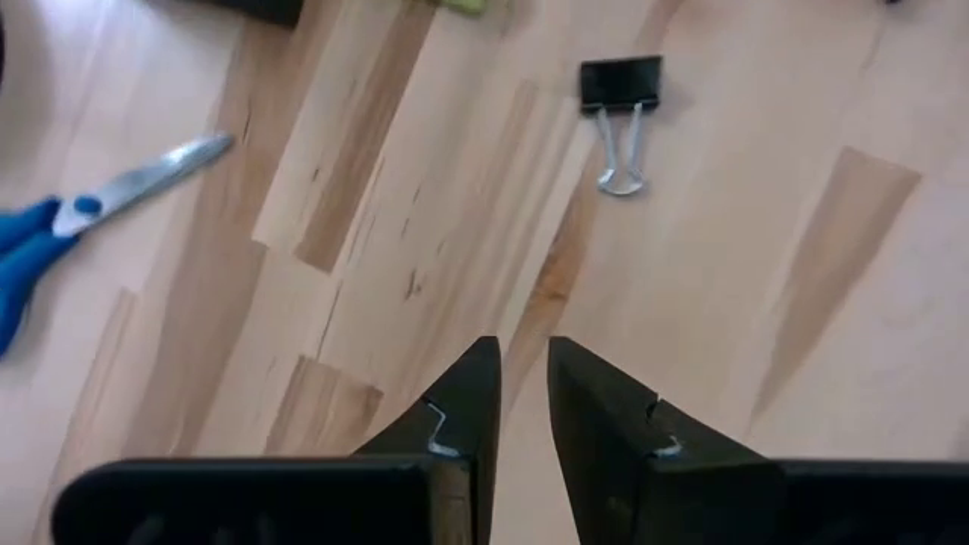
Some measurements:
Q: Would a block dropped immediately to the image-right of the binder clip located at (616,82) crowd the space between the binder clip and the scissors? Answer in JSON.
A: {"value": "no"}
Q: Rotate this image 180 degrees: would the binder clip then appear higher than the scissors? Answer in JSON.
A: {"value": "no"}
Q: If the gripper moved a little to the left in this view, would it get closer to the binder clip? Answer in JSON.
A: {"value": "no"}
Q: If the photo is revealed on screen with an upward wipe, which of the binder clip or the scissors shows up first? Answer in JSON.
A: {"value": "the scissors"}
